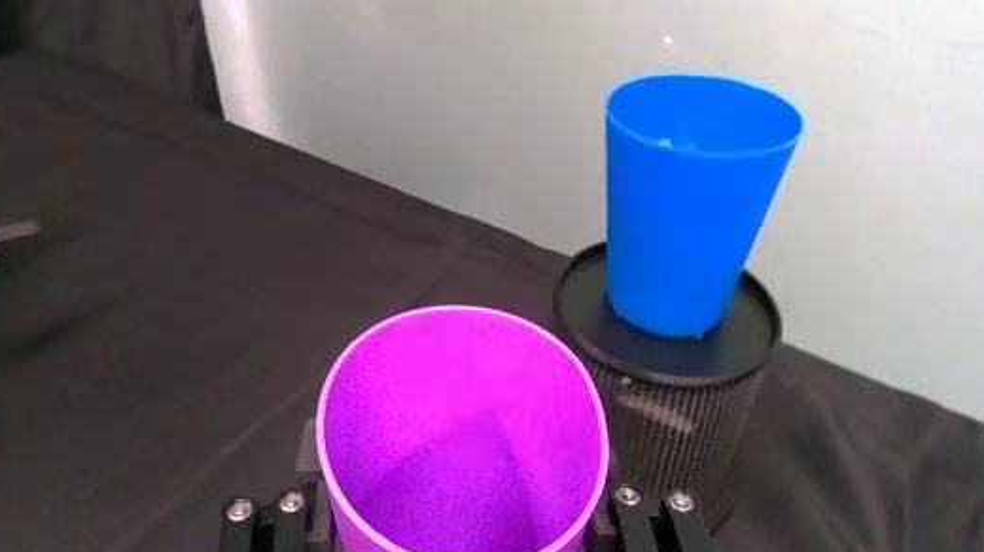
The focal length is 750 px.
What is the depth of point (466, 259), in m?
0.469
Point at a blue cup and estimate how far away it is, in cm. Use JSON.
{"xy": [672, 163], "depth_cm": 23.1}
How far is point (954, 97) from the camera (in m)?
0.555
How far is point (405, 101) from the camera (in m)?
0.907
